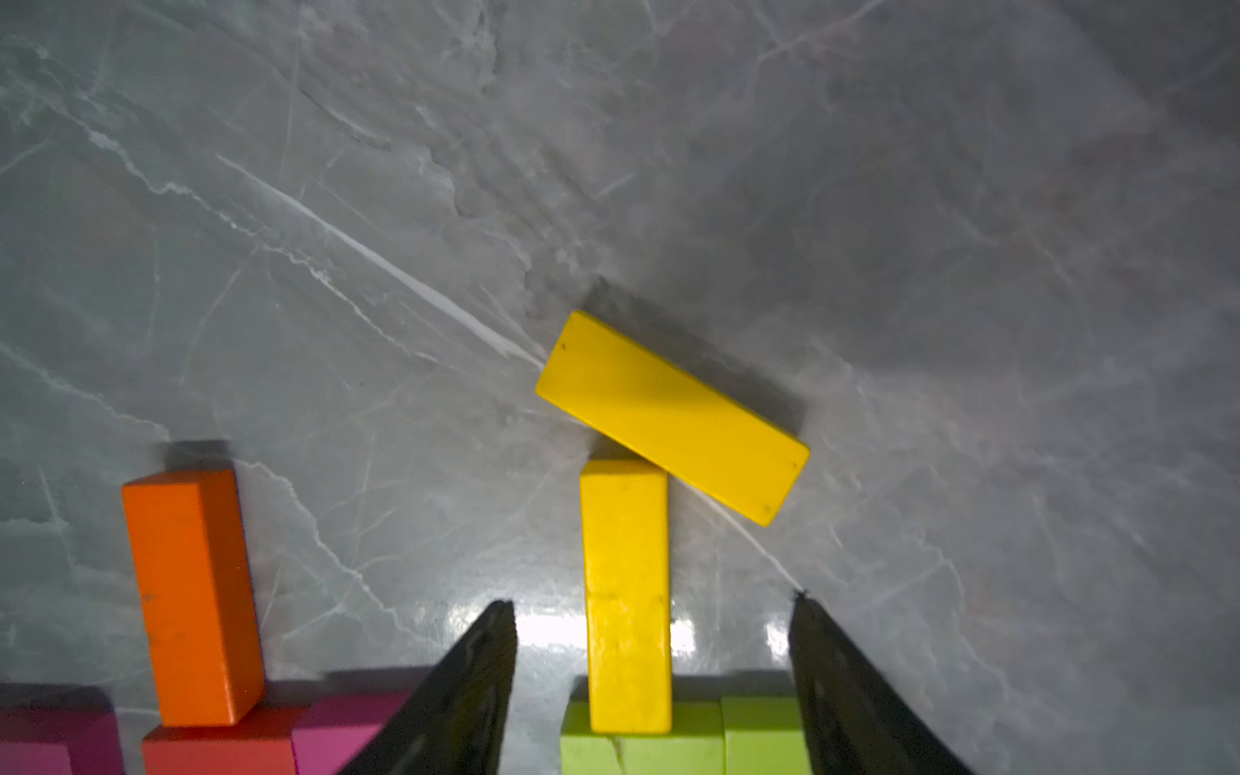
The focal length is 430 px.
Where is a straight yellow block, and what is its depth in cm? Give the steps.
Pixel: (625, 537)
Endpoints: (585, 588), (669, 587)
Span in pixels = √((669 − 585)² + (588 − 587)²) = 84 px
Physical span ≈ 3.0 cm
Distance = focal length × physical span / span in pixels = 430 × 3.0 / 84 = 15.4 cm
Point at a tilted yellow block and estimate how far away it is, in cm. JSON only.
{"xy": [670, 415], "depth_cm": 14.7}
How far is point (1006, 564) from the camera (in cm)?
16.1
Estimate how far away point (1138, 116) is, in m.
0.146
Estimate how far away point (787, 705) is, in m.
0.165
